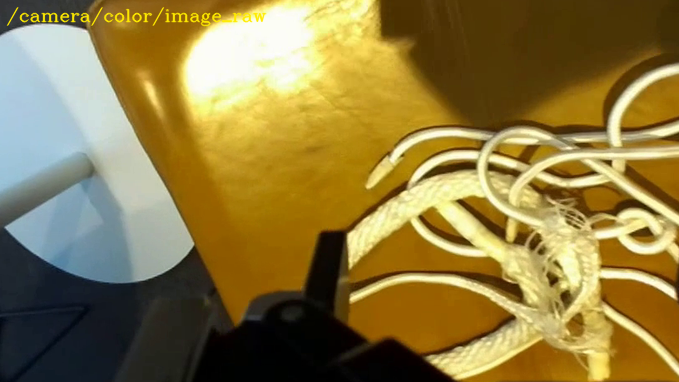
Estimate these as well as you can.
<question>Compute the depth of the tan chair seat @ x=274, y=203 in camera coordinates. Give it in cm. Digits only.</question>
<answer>41.8</answer>
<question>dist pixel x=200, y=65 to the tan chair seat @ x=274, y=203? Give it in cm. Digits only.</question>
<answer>10.0</answer>
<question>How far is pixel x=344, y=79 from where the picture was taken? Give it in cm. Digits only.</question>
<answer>37.0</answer>
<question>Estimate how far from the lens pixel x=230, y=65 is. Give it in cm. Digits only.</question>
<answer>38.8</answer>
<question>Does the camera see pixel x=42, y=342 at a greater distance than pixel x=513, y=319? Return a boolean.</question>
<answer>True</answer>
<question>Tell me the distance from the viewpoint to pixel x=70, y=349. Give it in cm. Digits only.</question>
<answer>163.8</answer>
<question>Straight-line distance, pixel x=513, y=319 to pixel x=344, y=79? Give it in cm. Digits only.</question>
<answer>19.4</answer>
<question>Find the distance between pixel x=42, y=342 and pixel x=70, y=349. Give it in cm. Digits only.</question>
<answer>8.0</answer>
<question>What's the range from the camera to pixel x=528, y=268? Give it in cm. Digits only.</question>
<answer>37.1</answer>
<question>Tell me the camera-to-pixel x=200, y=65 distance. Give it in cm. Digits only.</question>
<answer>39.4</answer>
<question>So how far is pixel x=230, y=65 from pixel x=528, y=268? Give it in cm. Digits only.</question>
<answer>22.5</answer>
